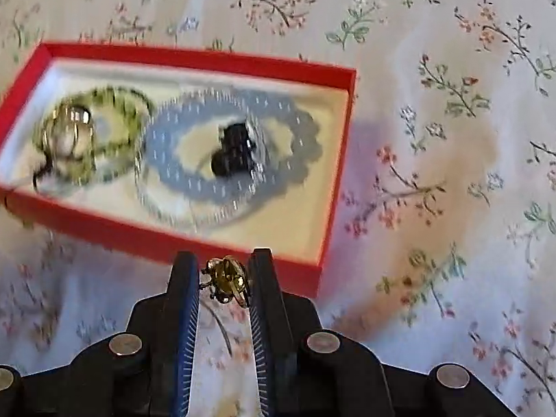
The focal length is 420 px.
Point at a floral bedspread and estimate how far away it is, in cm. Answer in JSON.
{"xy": [552, 210], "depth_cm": 17.3}
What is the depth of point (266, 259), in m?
0.113
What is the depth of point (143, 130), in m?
0.202
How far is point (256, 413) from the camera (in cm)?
16.6
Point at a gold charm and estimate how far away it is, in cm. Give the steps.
Location: (224, 274)
Edges: (222, 258), (224, 304)
Span in the image = √((224 − 222)² + (304 − 258)²) = 46 px
True span ≈ 1.4 cm
Distance from the camera = focal length × true span / span in the image = 420 × 1.4 / 46 = 12.8 cm
